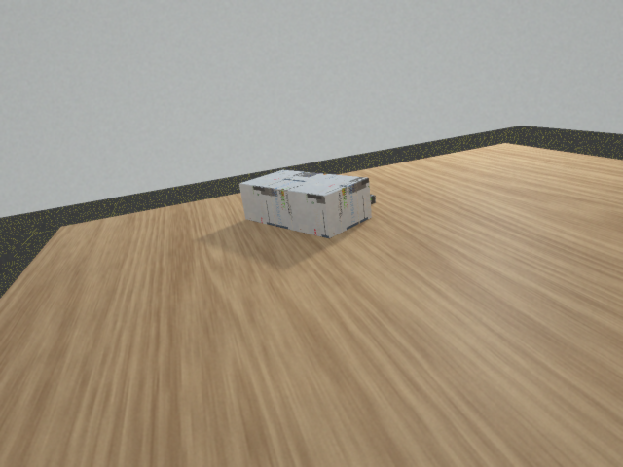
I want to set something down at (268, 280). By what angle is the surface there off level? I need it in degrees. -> About 0°
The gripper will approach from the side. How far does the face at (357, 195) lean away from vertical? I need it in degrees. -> About 0°
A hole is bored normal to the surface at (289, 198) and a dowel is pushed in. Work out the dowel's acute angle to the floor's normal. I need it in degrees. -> About 90°
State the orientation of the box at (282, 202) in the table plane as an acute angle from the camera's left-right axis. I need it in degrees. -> About 44°
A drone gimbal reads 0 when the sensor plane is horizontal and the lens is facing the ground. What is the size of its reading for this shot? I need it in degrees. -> About 70°
